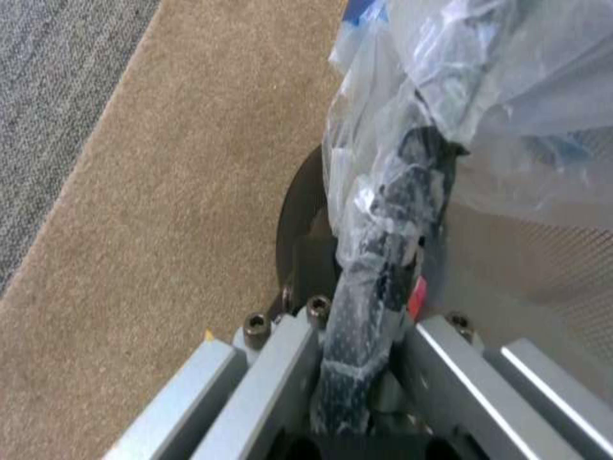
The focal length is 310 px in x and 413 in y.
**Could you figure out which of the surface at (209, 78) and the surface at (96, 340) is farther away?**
surface at (209, 78)

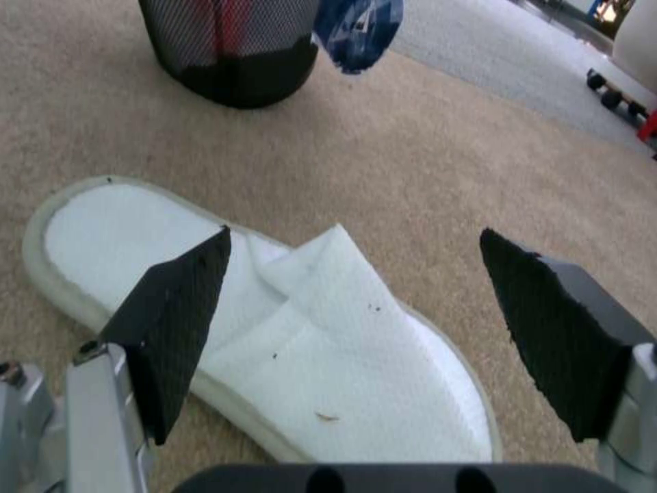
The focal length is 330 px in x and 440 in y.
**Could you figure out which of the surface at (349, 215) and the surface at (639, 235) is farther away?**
surface at (639, 235)

